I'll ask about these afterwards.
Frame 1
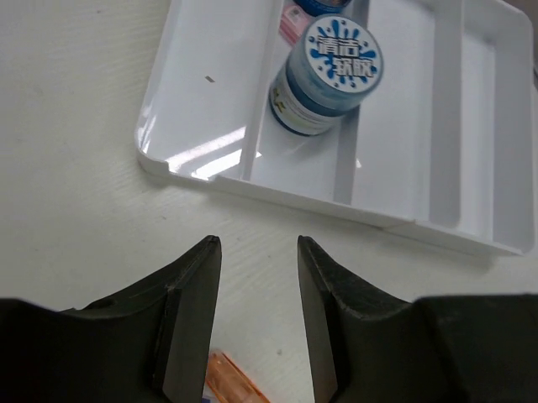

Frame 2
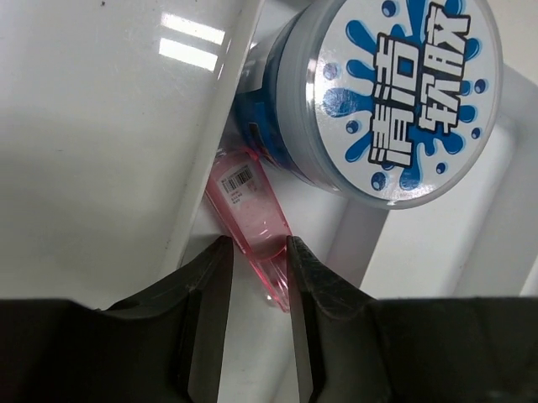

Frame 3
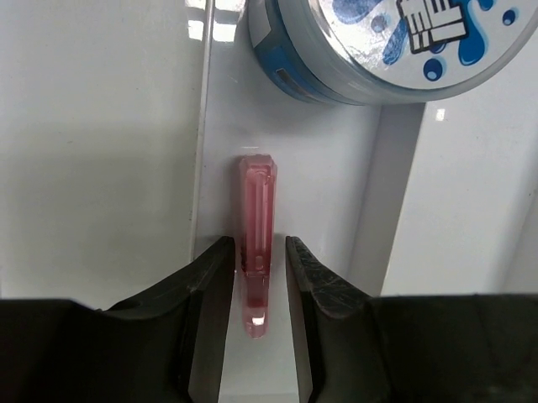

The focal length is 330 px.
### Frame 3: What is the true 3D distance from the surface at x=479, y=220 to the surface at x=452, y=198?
2.3 cm

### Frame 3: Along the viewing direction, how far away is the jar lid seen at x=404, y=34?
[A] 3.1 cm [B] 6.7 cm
[B]

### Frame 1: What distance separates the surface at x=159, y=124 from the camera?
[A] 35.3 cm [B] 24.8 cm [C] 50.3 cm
[B]

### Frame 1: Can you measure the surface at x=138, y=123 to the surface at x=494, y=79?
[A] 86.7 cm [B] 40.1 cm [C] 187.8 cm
[B]

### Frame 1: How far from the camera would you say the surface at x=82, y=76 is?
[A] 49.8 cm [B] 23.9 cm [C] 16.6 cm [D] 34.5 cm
[B]

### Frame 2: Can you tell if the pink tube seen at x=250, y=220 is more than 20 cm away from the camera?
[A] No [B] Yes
[A]

